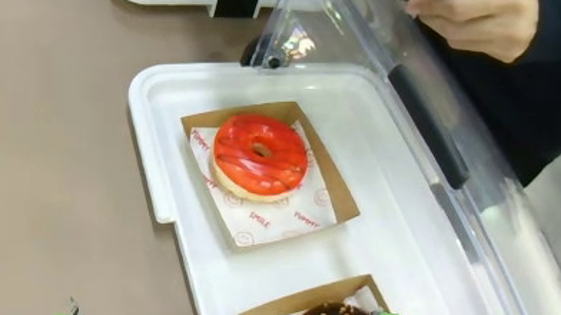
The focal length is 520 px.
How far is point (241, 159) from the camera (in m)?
0.47
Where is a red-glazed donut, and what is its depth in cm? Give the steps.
Pixel: (259, 152)
Edges: (215, 143), (306, 173)
Apparent size = √((306 - 215)² + (173 - 143)²) = 96 px
Physical size ≈ 8.8 cm
Depth = focal length · physical size / apparent size = 520 · 8.8 / 96 = 47.7 cm
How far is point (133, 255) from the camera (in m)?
0.43
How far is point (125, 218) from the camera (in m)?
0.45
